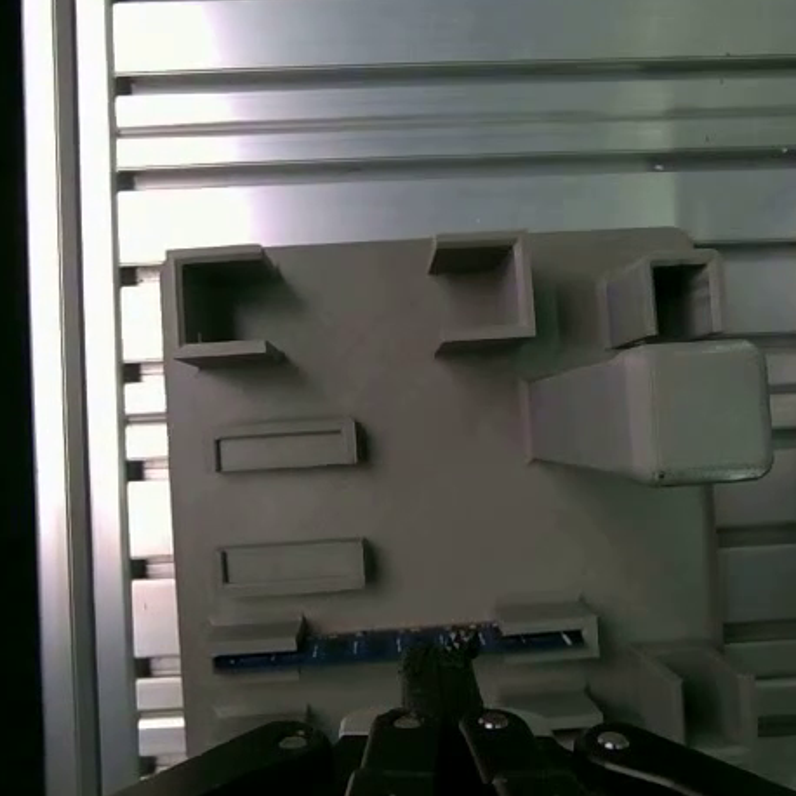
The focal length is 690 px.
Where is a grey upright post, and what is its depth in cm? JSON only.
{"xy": [649, 412], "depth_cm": 13.9}
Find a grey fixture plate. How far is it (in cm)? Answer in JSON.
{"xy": [414, 447], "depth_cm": 27.4}
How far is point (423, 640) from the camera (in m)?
0.262
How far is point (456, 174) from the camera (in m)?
0.285
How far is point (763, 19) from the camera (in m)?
0.292
